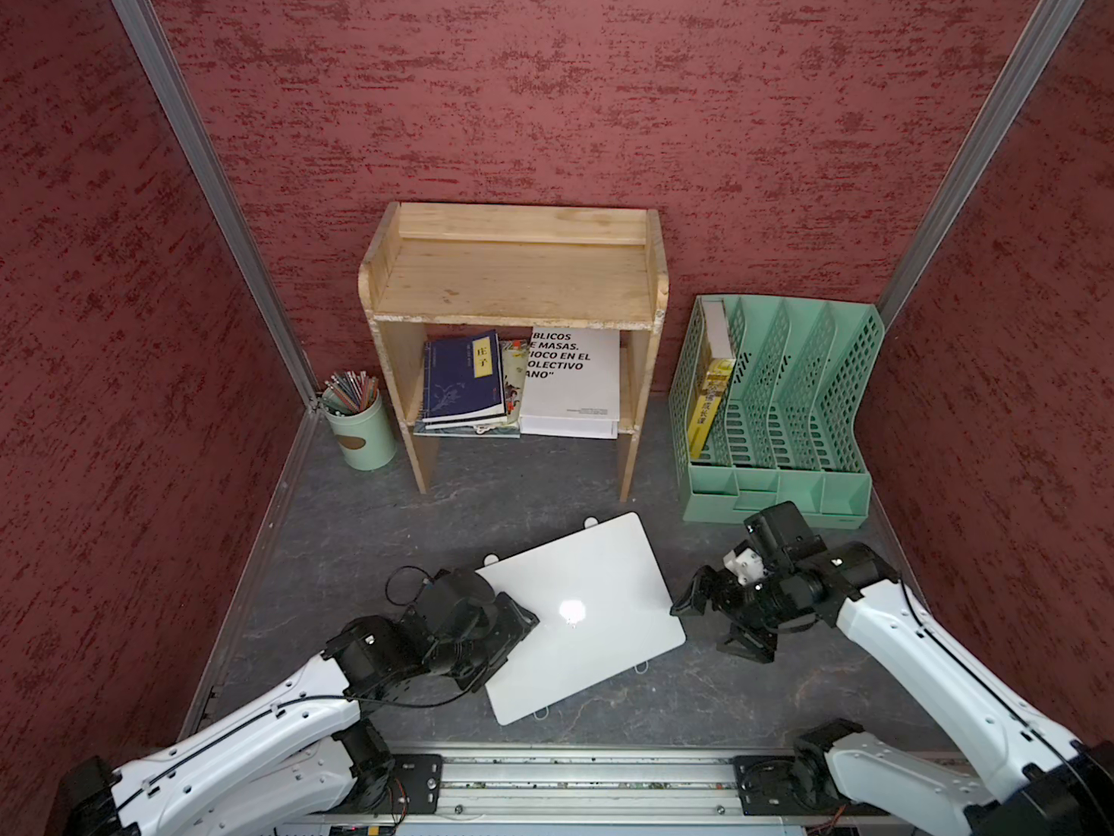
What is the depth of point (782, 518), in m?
0.643
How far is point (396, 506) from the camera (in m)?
1.046
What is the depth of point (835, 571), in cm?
55.6
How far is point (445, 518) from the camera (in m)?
1.030
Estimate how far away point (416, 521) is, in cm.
103.0
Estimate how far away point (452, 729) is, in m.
0.805
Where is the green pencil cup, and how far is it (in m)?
(372, 447), 1.063 m
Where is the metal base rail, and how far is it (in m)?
(413, 806), 0.738 m
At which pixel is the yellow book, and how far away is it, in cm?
(700, 436), 106.1 cm
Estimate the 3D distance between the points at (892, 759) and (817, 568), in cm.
22.8
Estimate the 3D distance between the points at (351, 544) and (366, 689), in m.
0.529
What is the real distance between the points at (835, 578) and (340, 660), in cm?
49.2
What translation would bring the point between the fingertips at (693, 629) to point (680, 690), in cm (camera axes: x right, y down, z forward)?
-0.3, 11.6, 6.8
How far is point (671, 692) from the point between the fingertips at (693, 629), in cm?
13.7
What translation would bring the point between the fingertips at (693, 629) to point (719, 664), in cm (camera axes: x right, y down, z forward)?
6.3, 8.5, 9.2
